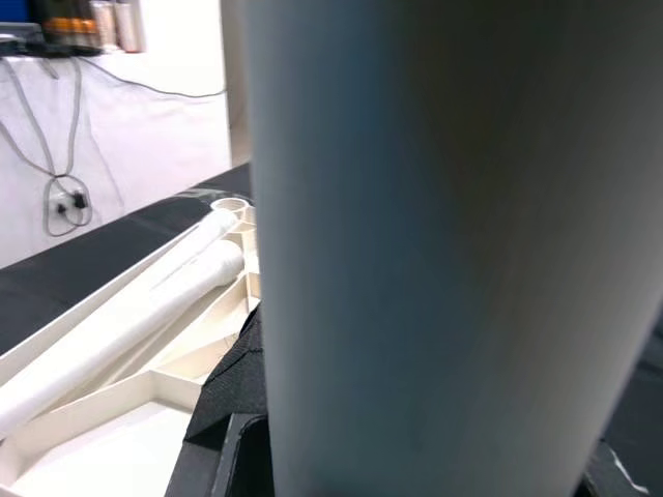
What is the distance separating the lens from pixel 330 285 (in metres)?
0.048

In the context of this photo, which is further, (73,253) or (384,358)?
(73,253)

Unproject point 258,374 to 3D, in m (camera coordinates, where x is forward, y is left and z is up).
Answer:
(0.069, 0.012, -0.021)

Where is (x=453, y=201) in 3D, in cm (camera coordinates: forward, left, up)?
(4.2, -1.2, 0.4)

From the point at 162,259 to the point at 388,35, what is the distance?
0.478 m

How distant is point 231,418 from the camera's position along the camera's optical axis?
6.4 centimetres

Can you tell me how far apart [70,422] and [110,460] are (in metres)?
0.045

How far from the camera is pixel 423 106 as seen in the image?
0.040m

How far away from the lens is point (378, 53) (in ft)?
0.128

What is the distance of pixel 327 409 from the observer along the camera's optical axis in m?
0.055

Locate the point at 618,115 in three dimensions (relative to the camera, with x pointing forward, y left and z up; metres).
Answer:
(0.040, -0.027, 0.012)

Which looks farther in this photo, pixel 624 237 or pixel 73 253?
pixel 73 253

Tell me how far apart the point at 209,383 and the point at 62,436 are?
0.317 m

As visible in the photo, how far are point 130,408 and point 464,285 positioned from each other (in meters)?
0.362

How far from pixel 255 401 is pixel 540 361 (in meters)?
0.041

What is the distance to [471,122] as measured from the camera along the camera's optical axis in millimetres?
40

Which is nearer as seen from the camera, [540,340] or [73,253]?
[540,340]

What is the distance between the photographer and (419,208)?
0.142 feet

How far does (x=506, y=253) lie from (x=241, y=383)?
0.153 feet

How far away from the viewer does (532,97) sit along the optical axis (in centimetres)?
3.9

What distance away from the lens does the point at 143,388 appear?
34.1 centimetres
